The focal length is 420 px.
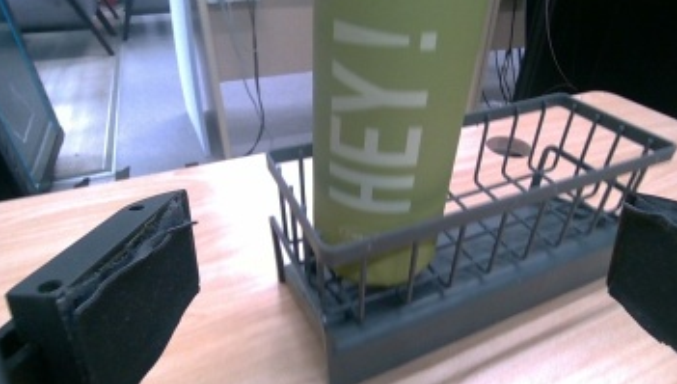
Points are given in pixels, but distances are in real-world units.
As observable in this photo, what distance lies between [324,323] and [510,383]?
11.3 cm

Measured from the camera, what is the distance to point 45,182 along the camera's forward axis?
1.52m

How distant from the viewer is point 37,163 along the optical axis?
1497 mm

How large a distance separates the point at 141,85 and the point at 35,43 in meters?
1.31

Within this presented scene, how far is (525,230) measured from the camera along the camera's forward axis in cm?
27.9

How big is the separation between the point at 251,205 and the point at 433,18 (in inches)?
10.12

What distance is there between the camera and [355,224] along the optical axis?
193 mm

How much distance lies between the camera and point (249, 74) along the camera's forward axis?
156.9 centimetres

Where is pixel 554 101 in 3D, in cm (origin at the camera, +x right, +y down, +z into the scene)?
(16.4, -6.9, 30.9)

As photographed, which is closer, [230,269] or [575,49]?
[230,269]

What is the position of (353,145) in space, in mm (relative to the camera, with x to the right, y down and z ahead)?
(7, -19, 174)

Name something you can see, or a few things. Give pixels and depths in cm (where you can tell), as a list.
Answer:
- basket [529,215]
- bottle [394,112]: 16.2 cm

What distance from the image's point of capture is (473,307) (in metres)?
0.24

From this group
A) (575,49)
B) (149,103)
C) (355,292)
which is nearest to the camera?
(355,292)

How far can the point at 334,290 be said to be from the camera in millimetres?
224

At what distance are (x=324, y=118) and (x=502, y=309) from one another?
0.550 feet

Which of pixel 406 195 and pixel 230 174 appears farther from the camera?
pixel 230 174

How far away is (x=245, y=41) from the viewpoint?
149.6 cm
